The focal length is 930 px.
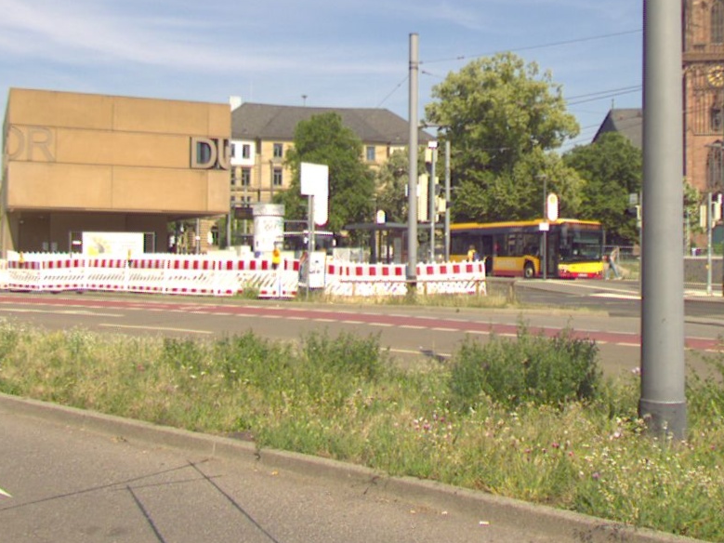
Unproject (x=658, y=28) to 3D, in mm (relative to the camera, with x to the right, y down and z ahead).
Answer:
(2002, -1596, 6185)

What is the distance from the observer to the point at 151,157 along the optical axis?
39.3 m

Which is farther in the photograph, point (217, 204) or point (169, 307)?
point (217, 204)

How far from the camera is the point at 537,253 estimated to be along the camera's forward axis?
4447 cm

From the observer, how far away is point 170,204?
3953cm

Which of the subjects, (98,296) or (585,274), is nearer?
(98,296)

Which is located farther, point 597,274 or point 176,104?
point 597,274

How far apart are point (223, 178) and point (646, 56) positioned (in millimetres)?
35231

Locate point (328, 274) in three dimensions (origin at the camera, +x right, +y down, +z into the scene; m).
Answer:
(-0.88, 0.06, 24.54)

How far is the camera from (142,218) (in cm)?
4308

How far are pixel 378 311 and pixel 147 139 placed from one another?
21.0 m

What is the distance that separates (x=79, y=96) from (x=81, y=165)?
2.77 meters

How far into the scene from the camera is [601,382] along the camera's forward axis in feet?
25.2

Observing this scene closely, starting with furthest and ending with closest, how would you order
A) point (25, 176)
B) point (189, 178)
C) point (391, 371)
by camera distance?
point (189, 178), point (25, 176), point (391, 371)

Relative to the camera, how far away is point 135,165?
128ft

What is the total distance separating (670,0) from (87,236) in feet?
117

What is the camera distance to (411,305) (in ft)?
77.7

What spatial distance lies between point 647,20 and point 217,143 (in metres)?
35.4

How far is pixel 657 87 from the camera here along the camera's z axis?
6.16 metres

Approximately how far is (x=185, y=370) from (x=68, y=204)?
30195mm

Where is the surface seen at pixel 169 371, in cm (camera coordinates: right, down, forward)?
(-193, 97, 936)

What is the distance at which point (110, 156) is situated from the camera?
3856 centimetres

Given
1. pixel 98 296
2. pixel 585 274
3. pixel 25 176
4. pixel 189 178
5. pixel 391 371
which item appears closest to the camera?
pixel 391 371
